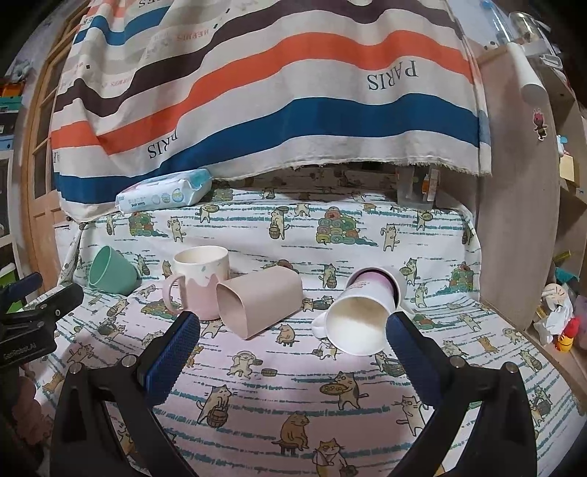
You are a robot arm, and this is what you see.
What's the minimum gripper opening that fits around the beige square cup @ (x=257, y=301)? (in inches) I'd put it at 3.0 inches.
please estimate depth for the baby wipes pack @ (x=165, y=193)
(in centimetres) 36.6 centimetres, roughly.
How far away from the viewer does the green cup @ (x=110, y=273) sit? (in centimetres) Close to 32.8 centimetres.
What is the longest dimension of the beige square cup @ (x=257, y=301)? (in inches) Best guess, 4.8 inches.
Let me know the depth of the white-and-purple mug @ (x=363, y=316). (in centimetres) 25.8 centimetres from the camera.
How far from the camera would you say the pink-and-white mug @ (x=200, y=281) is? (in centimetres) It's 27.3 centimetres away.
